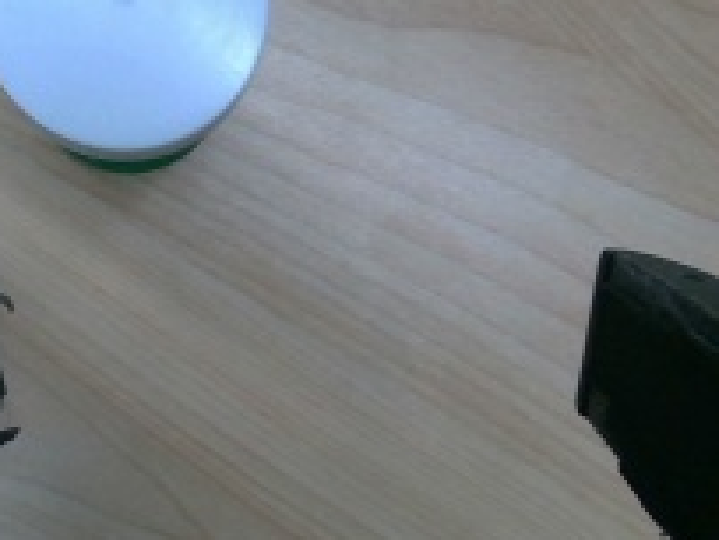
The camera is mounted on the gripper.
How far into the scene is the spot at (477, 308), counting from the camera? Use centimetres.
approximately 17.2 cm
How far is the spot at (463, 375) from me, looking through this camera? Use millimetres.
approximately 172 mm
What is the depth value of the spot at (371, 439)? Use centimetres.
approximately 16.7 cm
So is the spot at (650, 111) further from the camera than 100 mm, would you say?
yes
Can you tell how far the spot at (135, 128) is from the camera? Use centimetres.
approximately 10.0 cm
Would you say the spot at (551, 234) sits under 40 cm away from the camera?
yes
